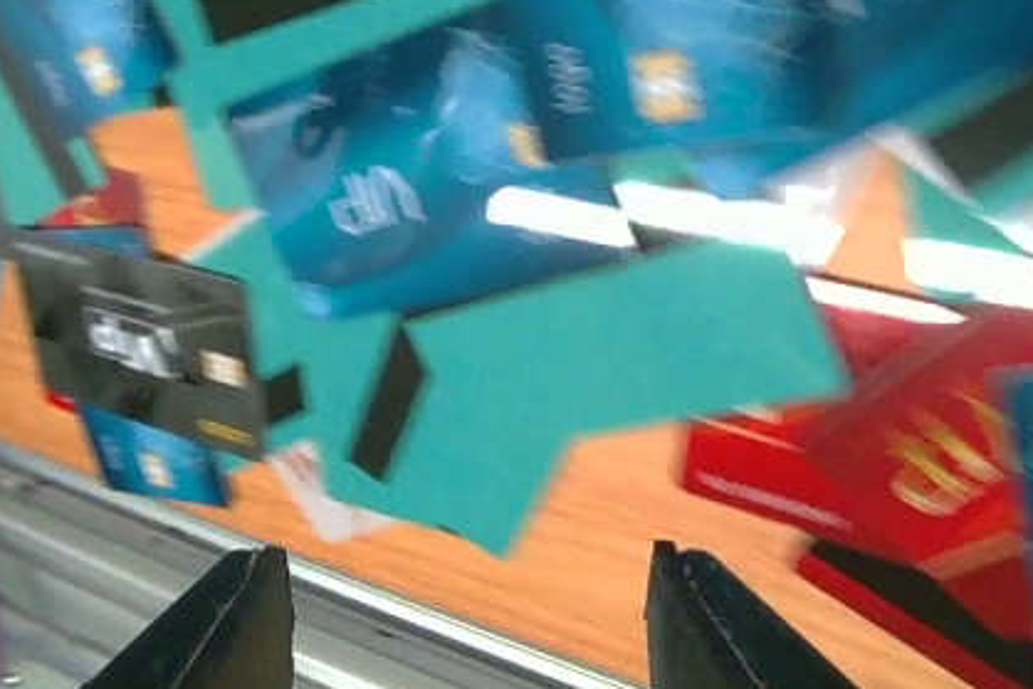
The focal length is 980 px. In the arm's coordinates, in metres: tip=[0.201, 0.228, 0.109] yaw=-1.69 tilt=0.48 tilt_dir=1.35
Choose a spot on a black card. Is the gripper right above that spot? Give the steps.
Black card: at (142, 339)
Where the gripper would land: (722, 256)
Offset right in the picture ≈ -0.153 m
Offset up in the picture ≈ -0.057 m
Picture right, in the arm's axes = (cos(yaw), sin(yaw)) = (cos(-1.69), sin(-1.69)) = (-0.119, -0.993)
Picture up, in the arm's axes = (-sin(yaw), cos(yaw)) = (0.993, -0.119)
Move = offset right × picture right + offset up × picture up = -0.153 × (-0.119, -0.993) + (-0.057) × (0.993, -0.119) = (-0.038, 0.159) m
Goal = tip + move = (0.201, 0.228) + (-0.038, 0.159) = (0.163, 0.387) m
Length of the move = √((-0.038)² + 0.159²) = 0.163 m
Lined up (within 0.02 m)? 0.163 ≥ 0.02, so no
